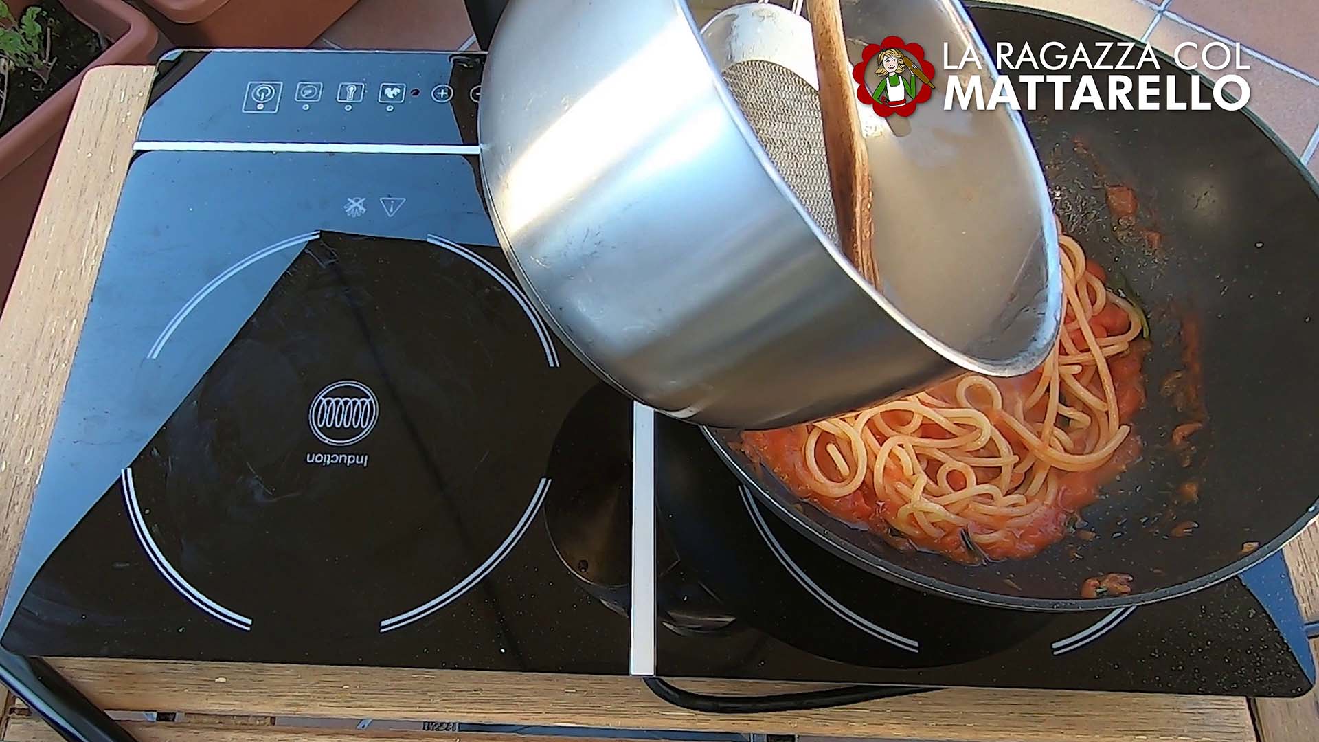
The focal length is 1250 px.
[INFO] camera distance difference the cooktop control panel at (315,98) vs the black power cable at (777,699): 119 millimetres
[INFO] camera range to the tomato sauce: 577 millimetres
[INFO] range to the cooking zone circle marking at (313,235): 648 millimetres
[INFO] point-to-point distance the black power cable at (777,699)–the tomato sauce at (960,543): 111 millimetres
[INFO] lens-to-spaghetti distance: 605 millimetres
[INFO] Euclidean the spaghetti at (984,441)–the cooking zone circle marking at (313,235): 355 millimetres
